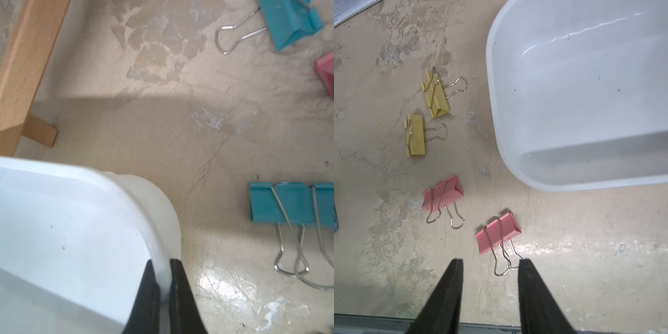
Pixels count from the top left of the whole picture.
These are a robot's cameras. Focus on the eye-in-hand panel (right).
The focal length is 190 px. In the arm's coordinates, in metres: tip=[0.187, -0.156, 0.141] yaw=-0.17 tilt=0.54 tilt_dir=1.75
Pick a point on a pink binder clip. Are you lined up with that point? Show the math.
Pink binder clip: at (498, 233)
Going straight down, the gripper lands at: (514, 211)
Error right in the image ≈ -0.019 m
Error up in the image ≈ -0.021 m
Image right, in the arm's axes = (cos(yaw), sin(yaw)) = (cos(-0.17), sin(-0.17)) = (0.986, -0.169)
Image up, in the arm's axes = (-sin(yaw), cos(yaw)) = (0.169, 0.986)
Move = error right × image right + error up × image up = -0.019 × (0.986, -0.169) + (-0.021) × (0.169, 0.986) = (-0.022, -0.017) m
Goal = tip + move = (0.187, -0.156) + (-0.022, -0.017) = (0.165, -0.173) m
Length of the move = √((-0.022)² + (-0.017)²) = 0.028 m
Lined up (within 0.02 m)? 0.028 ≥ 0.02, so no
